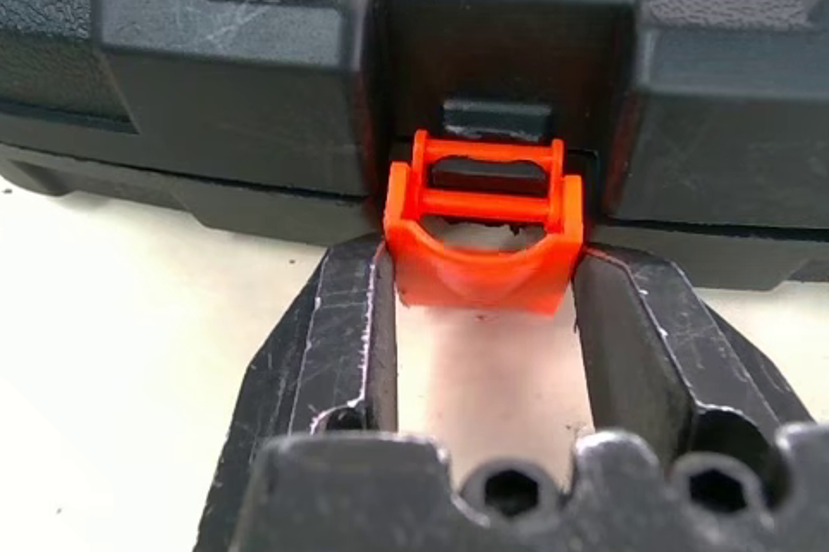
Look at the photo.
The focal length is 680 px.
The span of the orange latch from edge to edge is 1.1 in.
Measured in 3D, the distance from the orange latch at pixel 437,276 to the black case at pixel 743,18 is 2.0 in.
The orange latch sits 3.9 in from the camera.
